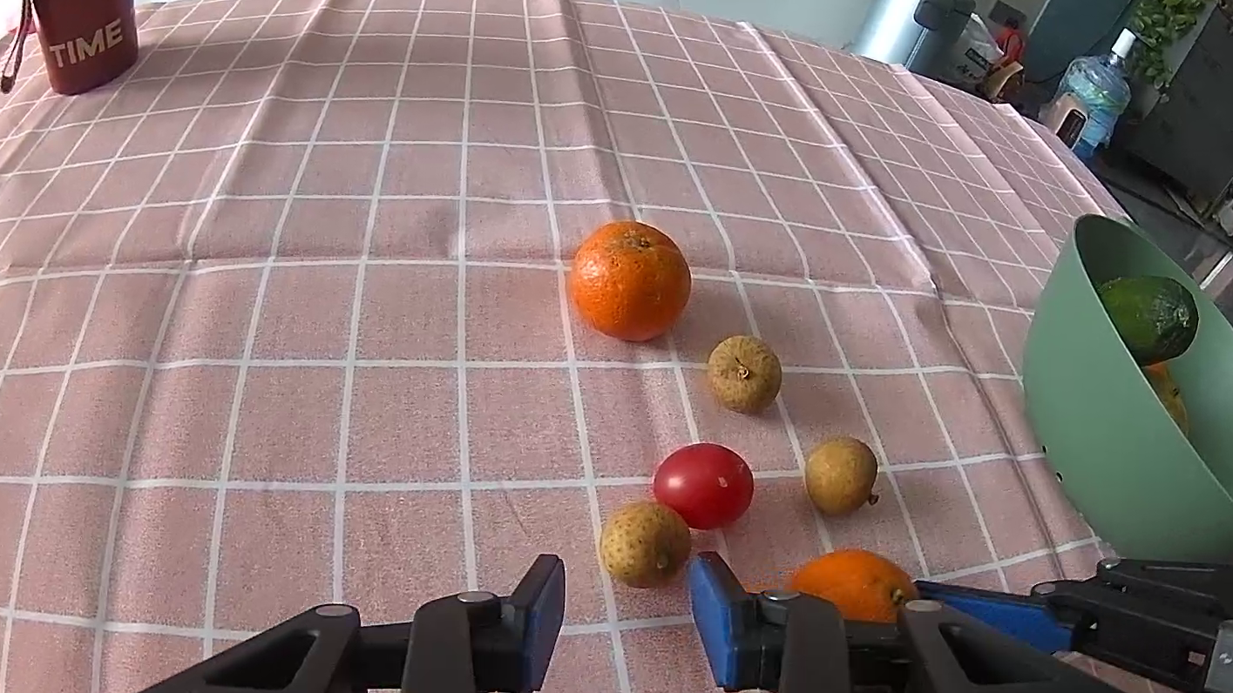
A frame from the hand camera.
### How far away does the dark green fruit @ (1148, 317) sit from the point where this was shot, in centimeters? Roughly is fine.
17

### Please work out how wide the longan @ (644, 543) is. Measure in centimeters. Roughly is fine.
3

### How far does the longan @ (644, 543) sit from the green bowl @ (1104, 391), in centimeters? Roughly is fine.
19

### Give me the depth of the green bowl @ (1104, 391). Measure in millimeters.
203

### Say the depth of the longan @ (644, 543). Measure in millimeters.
172

